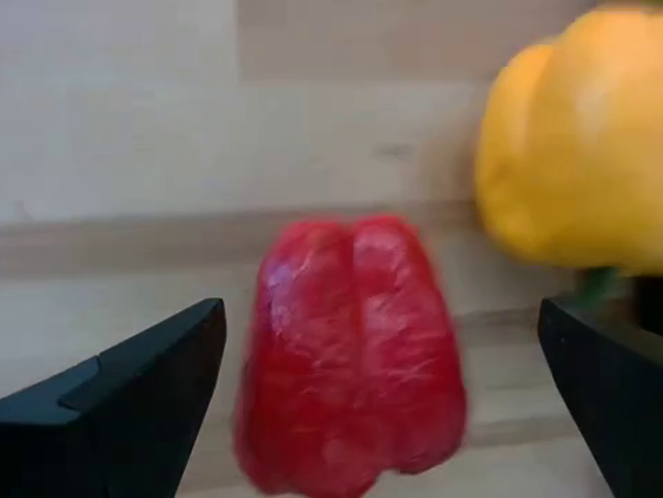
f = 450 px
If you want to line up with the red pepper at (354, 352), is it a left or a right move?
From the hand's current position, the red pepper at (354, 352) is to the left.
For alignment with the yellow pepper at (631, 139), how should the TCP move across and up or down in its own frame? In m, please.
To center the yellow pepper at (631, 139) on the tool axis, the gripper moves 0.059 meters to the right and 0.042 meters up.
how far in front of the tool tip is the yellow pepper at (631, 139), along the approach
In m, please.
The approach-axis offset between the TCP and the yellow pepper at (631, 139) is 0.019 meters.
